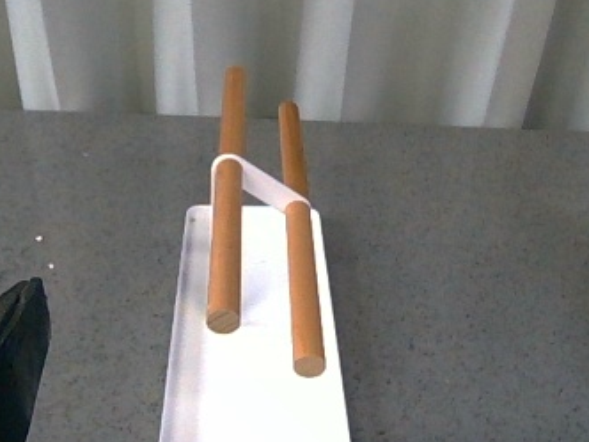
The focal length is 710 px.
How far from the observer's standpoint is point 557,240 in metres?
0.597

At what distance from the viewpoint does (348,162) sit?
0.683 metres

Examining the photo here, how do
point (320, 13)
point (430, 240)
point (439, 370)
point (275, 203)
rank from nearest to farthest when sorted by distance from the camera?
point (275, 203) → point (439, 370) → point (430, 240) → point (320, 13)

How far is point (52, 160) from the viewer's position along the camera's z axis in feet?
2.123

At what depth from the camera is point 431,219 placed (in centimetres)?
60.9

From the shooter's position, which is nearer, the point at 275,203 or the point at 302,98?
the point at 275,203

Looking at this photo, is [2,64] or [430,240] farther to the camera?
[2,64]

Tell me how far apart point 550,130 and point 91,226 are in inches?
19.83

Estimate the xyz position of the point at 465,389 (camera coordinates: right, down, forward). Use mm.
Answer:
(106, 104, 456)

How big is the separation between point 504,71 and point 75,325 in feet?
1.562

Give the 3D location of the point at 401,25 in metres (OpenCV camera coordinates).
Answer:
(0.105, -0.192, 0.687)

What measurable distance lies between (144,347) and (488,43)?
1.463ft

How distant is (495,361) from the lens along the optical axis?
0.478 metres

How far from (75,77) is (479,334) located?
0.459 metres

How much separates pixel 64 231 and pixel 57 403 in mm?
173

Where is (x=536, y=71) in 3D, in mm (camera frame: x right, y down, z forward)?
(247, -152, 722)

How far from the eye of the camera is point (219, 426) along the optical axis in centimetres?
41.6

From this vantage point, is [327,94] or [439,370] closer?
[439,370]

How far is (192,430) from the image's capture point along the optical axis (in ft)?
1.354

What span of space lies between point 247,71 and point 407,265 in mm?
279

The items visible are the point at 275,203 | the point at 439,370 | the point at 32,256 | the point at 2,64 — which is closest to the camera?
the point at 275,203

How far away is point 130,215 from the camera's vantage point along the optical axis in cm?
58.2

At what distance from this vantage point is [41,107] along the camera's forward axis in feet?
2.365
